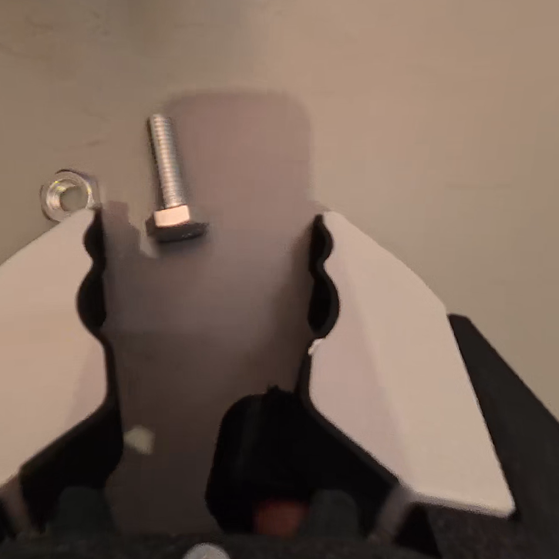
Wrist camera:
Query: Give me the range from the camera to the spot at pixel (102, 403).
Result: Approximately 7.0 centimetres
Query: Give me the range from the camera to the spot at pixel (269, 261).
Result: Approximately 14.7 centimetres
Query: Give me the range from the camera to the spot at pixel (435, 412).
Result: Approximately 7.8 centimetres
Query: Give me the range from the camera to the spot at pixel (537, 439).
Result: Approximately 7.6 centimetres
